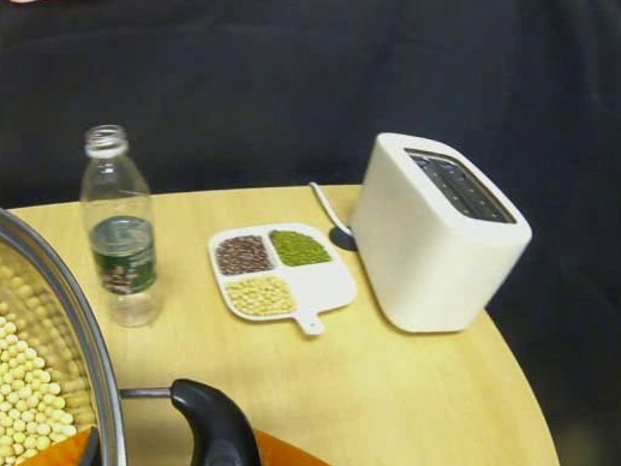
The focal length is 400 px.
(1) Estimate depth: pixel column 111, row 61. No need to be exact. Reply in plain English.
Solution: Estimated at 0.43 meters.
(2) How far back from the lens is pixel column 51, row 163? No need to be exact. Reply in plain English.
Solution: 0.47 meters from the camera.
(3) What is the true 3D distance from pixel column 51, row 163 to pixel column 43, row 1? No need to be exact. Reply in plain English.
Solution: About 0.29 meters apart.
(4) How far is pixel column 330, row 108 to pixel column 224, row 173? No need to be exact. Reply in plain English.
Solution: Estimated: 0.23 meters.
